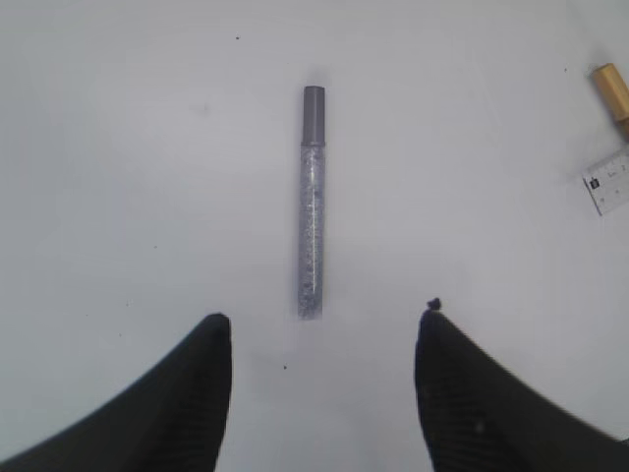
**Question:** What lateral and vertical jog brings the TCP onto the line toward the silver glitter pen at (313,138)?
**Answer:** Left: 5 mm / up: 23 mm

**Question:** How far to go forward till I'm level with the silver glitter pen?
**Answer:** About 163 mm

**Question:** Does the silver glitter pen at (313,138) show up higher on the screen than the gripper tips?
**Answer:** Yes

